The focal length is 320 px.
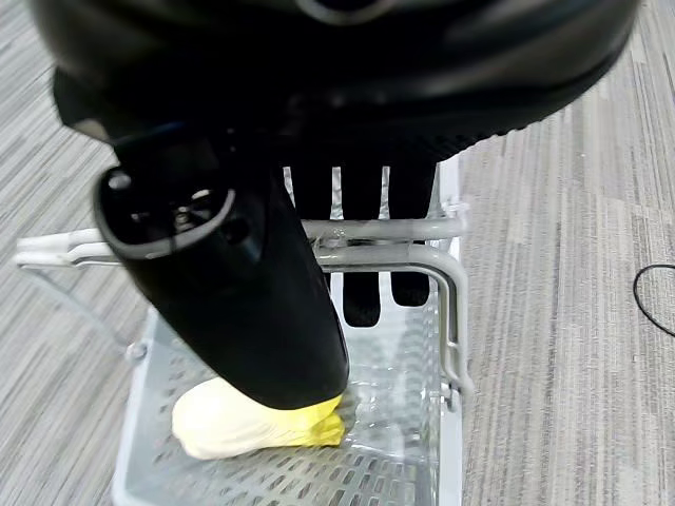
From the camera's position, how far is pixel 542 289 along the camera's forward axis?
2.232 ft

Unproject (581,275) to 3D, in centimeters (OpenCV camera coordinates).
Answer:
(53.5, 2.7, 69.2)

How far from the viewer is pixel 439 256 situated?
10.3 centimetres

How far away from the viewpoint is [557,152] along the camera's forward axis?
0.865 meters

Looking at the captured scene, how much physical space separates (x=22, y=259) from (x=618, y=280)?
948 mm

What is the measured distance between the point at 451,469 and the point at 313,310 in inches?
8.55

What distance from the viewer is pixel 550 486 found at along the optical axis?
0.516m

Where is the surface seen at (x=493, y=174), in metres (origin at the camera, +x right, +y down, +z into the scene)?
(0.412, -0.233, 0.836)

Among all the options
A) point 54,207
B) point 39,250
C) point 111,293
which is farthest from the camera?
point 54,207

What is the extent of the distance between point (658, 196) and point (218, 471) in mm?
1099

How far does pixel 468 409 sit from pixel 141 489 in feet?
1.675

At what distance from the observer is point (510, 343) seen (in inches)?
24.73

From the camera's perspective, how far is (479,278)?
0.696 m

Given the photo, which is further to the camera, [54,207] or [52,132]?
[52,132]

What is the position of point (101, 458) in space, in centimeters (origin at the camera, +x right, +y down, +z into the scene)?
(-42.2, 35.1, 56.8)

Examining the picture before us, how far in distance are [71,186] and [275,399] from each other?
1.124 m

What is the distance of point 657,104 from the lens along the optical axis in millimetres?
943

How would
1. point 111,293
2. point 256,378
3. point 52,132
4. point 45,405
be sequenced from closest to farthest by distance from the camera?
1. point 256,378
2. point 45,405
3. point 111,293
4. point 52,132

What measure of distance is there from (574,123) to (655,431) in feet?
2.625

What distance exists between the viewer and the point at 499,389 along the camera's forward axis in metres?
0.588

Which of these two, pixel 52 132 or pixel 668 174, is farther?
pixel 52 132

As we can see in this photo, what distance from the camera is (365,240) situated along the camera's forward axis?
97mm

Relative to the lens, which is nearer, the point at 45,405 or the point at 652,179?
the point at 45,405
